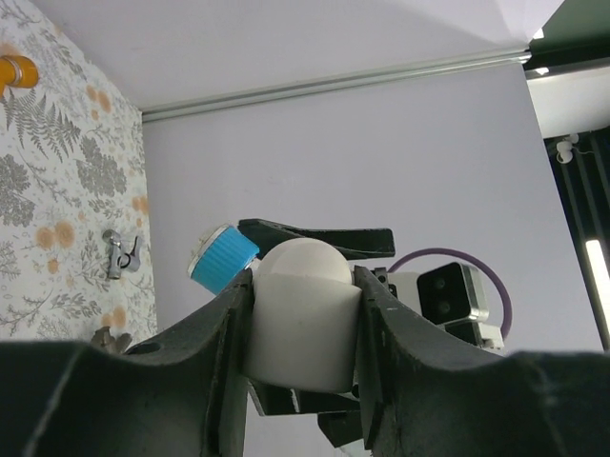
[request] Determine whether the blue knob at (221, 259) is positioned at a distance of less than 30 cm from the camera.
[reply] yes
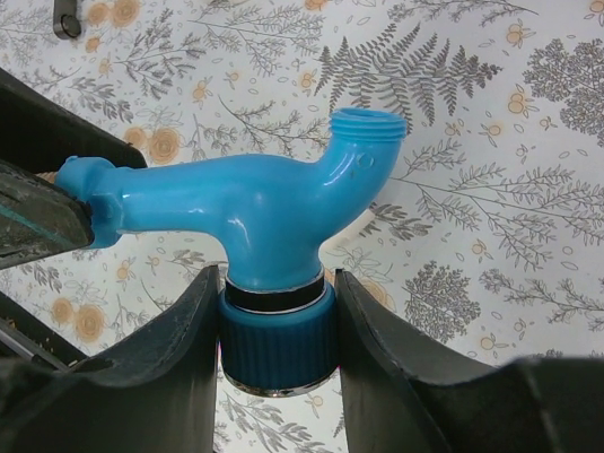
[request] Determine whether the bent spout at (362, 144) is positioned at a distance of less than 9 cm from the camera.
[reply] no
